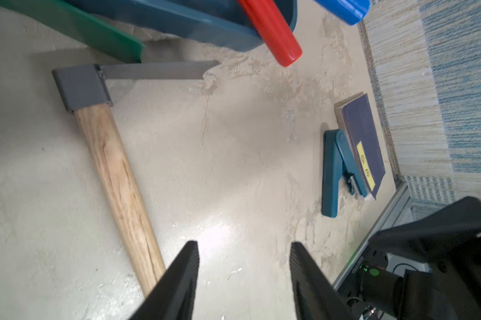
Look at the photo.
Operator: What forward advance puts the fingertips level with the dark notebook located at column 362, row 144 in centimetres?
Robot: 31.9 cm.
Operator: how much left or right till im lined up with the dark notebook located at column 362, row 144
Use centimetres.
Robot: Right 24.2 cm.
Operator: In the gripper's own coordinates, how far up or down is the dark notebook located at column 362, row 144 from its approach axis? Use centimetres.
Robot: Down 12.7 cm.
